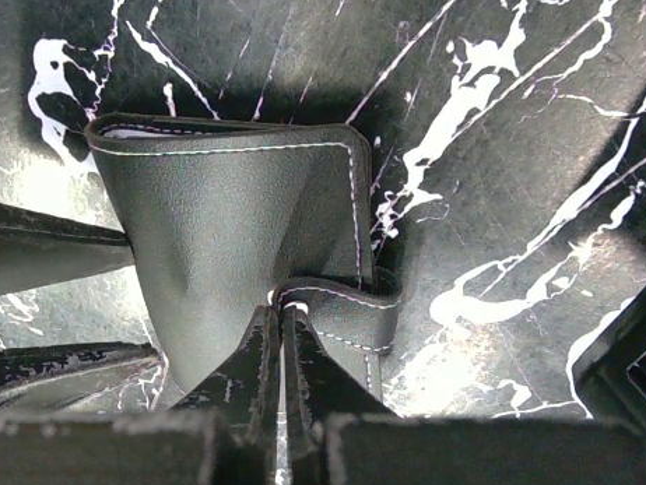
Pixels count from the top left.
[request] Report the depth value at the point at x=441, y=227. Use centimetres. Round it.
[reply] Somewhere near 14 centimetres.
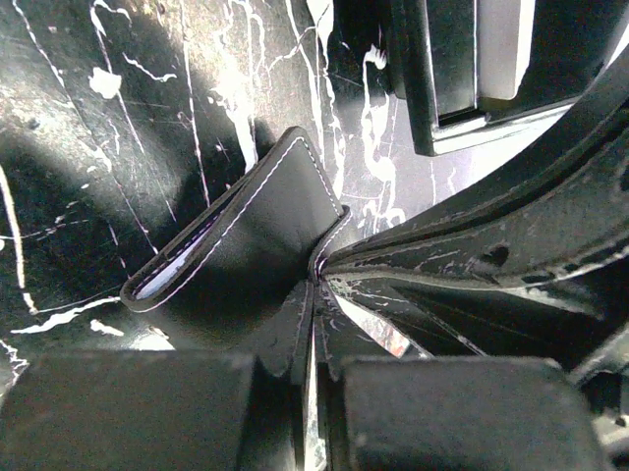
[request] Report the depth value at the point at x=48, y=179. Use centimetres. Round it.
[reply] Somewhere near 8 centimetres.
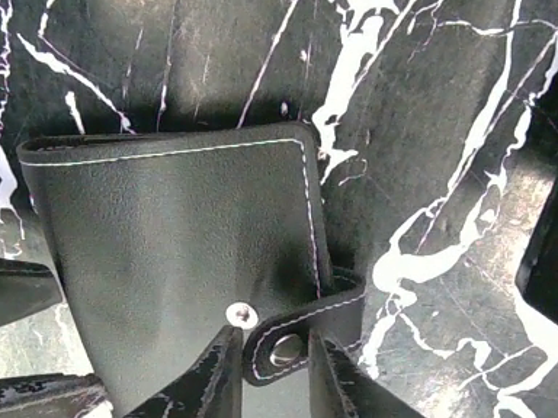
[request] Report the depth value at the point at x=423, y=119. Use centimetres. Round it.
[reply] Somewhere near 14 centimetres.
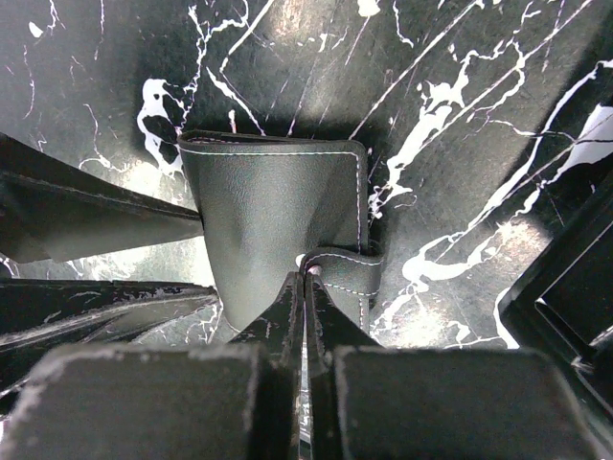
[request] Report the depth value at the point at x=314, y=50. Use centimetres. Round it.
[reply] Somewhere near 12 centimetres.
